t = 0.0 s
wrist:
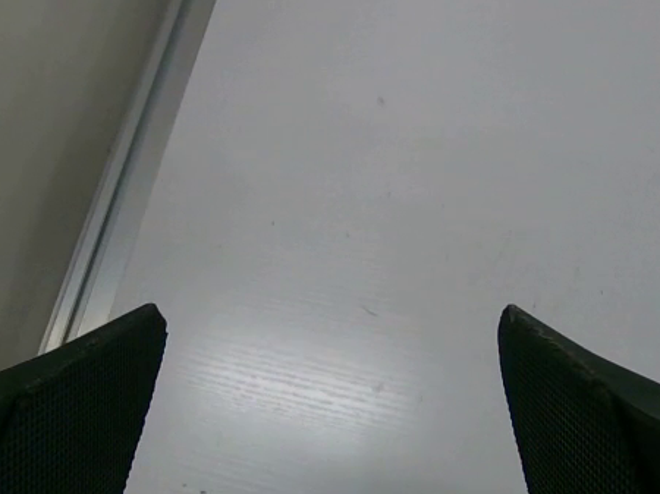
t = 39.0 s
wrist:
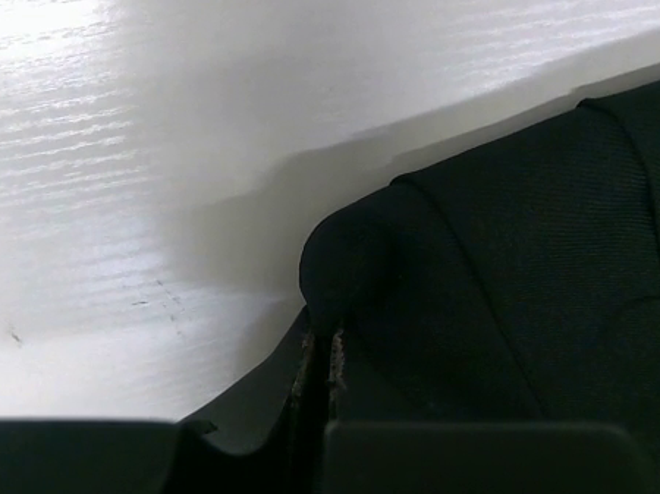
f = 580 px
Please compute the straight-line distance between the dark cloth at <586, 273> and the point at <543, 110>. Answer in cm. Just about 4.5 cm.
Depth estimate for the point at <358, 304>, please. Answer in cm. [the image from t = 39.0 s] Around 14.1 cm.
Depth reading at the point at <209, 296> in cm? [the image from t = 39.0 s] Roughly 15.2 cm.
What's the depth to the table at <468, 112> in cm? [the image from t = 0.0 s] Close to 44.9 cm.
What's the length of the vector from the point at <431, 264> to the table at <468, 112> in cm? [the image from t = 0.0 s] Around 13.1 cm, point to point.
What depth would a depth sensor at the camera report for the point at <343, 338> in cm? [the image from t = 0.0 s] Close to 39.1 cm.
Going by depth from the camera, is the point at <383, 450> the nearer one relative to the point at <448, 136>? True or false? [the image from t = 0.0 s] True
